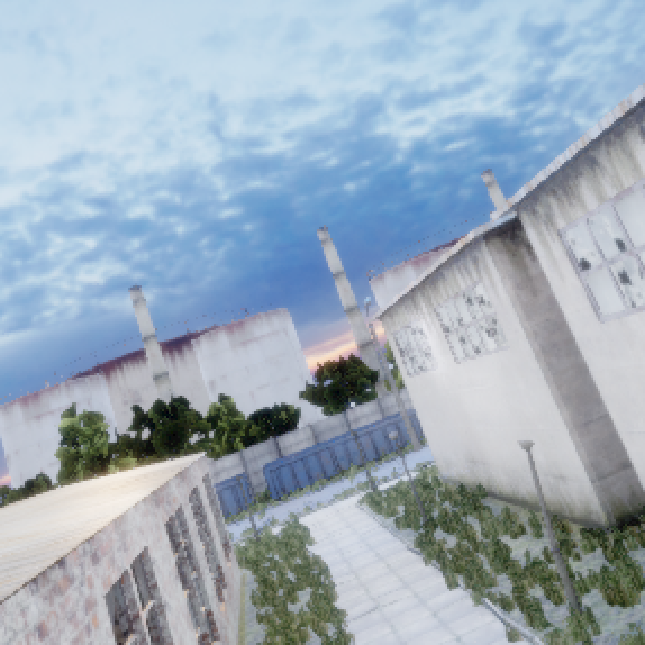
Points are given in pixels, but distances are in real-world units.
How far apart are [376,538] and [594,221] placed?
16.3 m

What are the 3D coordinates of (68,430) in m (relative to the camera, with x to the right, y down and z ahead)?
(-20.62, 8.18, 60.31)

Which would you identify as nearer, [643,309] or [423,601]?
[643,309]

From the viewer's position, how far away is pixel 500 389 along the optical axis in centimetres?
2293

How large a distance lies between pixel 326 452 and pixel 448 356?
88.1ft

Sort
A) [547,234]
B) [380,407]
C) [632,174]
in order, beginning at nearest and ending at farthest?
[632,174] < [547,234] < [380,407]

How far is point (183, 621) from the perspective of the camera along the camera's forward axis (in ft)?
46.4

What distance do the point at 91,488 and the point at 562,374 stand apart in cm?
1342

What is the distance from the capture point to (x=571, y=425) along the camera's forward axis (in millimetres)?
19232

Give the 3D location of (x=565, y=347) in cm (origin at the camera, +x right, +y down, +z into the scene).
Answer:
(635, 48, 1948)

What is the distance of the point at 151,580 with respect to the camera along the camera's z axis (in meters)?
12.7

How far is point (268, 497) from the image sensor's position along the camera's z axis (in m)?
55.6

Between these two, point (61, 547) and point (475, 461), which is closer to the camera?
point (61, 547)

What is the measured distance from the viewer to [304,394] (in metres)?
63.9

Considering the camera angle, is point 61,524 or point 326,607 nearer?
point 61,524

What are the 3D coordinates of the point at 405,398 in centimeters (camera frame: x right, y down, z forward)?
(665, 561, 6042)

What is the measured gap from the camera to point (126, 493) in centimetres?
1470

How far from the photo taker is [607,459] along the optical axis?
757 inches

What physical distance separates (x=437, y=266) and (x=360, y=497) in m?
20.1

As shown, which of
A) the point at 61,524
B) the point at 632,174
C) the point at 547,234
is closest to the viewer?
the point at 61,524

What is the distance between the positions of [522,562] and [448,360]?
346 inches

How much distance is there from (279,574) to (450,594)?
9088mm

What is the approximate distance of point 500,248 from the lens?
64.5 ft
